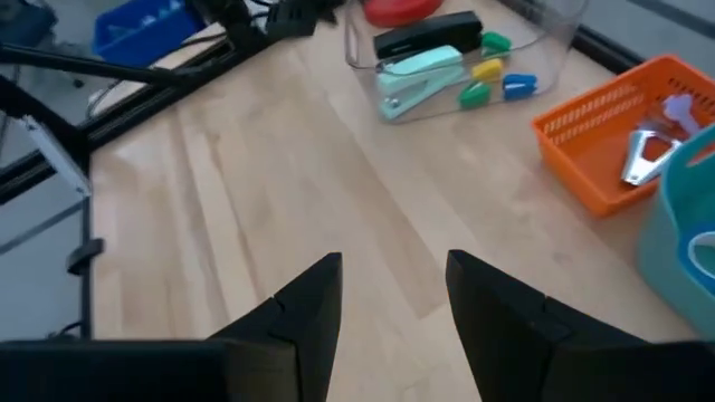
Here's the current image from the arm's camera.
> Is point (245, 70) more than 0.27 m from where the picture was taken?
yes
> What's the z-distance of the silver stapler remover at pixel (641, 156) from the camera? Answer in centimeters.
Roughly 35.2 cm from the viewpoint.
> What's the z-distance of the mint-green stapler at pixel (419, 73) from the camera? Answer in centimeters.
I'd estimate 45.3 cm.
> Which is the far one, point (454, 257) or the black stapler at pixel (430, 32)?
That would be the black stapler at pixel (430, 32).
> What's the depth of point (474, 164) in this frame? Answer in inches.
16.6 in from the camera.
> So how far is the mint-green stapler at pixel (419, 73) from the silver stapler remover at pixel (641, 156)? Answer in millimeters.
Around 255 mm, point to point.
